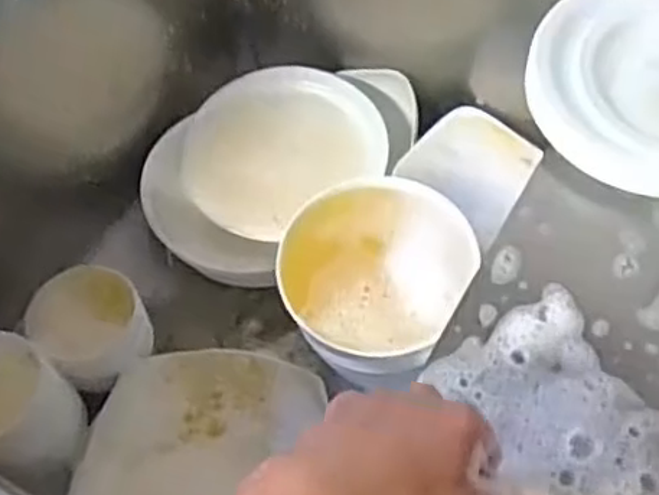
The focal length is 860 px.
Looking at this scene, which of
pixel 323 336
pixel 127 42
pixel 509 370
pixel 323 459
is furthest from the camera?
pixel 127 42

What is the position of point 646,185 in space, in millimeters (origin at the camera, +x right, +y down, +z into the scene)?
(230, -45, 618)

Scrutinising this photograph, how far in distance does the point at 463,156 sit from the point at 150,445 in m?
0.428

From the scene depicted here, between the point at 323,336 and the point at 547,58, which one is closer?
the point at 547,58

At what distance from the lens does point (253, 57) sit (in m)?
1.121

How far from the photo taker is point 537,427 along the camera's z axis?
0.531 metres

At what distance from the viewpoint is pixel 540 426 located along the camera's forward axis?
532mm

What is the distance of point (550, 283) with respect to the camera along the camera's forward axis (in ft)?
1.923

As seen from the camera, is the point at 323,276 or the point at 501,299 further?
the point at 323,276

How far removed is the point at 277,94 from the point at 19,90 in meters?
0.280

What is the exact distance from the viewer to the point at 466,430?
41.3 centimetres

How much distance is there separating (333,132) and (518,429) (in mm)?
506

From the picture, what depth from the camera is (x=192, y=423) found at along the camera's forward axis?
82.1cm

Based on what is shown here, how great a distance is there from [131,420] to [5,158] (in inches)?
11.05

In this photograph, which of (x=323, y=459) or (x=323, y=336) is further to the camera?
(x=323, y=336)

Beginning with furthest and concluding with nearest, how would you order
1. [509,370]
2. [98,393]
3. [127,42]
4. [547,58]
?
1. [127,42]
2. [98,393]
3. [547,58]
4. [509,370]

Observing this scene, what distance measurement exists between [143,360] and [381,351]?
0.241 metres

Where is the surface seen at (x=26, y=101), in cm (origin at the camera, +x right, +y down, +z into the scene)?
(-29.7, -14.3, 85.8)

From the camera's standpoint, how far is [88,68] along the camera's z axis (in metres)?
0.916

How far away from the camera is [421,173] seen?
91.4cm

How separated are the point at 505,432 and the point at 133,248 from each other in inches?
22.09

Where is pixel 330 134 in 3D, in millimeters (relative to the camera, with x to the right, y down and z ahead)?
(2, -125, 962)

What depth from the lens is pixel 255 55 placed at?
1.125 meters
